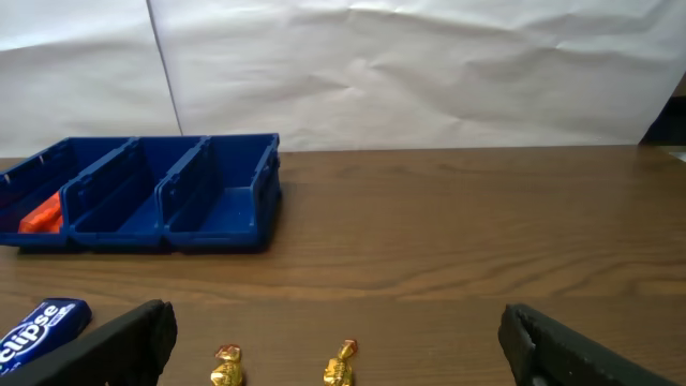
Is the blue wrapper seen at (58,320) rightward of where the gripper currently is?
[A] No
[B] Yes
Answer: A
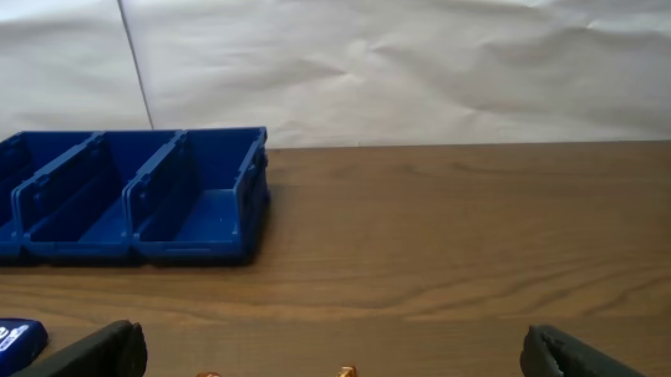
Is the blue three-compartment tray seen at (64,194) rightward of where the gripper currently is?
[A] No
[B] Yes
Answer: A
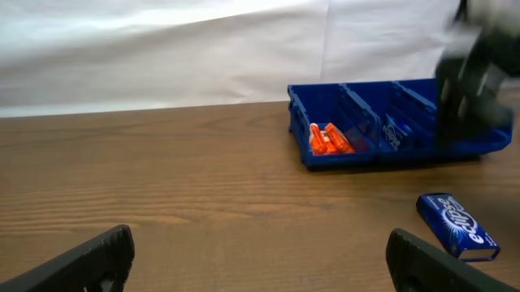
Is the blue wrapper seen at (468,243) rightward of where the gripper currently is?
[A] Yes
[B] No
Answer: A
